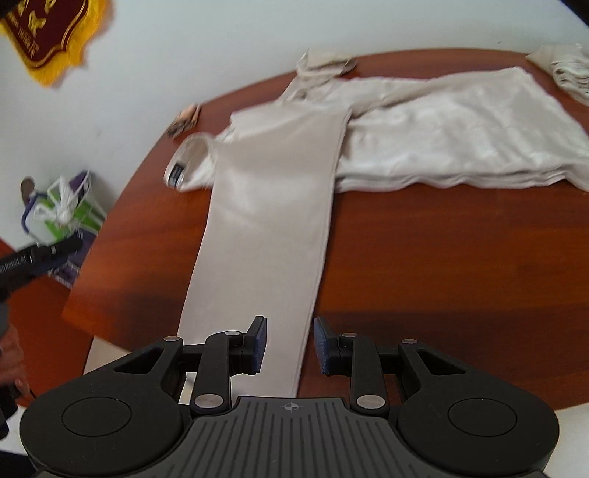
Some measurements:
**What's nearer the camera in this picture, the point at x=241, y=285 or the point at x=377, y=318?**
the point at x=377, y=318

**Guess how far the point at x=193, y=329 is from the lens. No need to be exact.**
11 inches

**How long would a straight line from the point at x=193, y=329 to the point at x=377, y=318 be? No need to be exact.**
7 inches

**What is the Euclidean distance between the point at x=76, y=356 and the point at x=241, y=285? No need to be exact.**
80 inches

**What depth does the camera see the point at x=241, y=314 at? No need to be exact.**
10 inches

**The point at x=235, y=281 vs the point at x=234, y=120, which is nearer the lens?**
the point at x=235, y=281

**Let me check the distance from the point at x=234, y=120 to the point at x=235, y=281. No need to be exact.**
14 inches

**Tell me how far into the scene the point at x=76, y=356 sits, measured from the camera. No need to be exact.**
57 inches

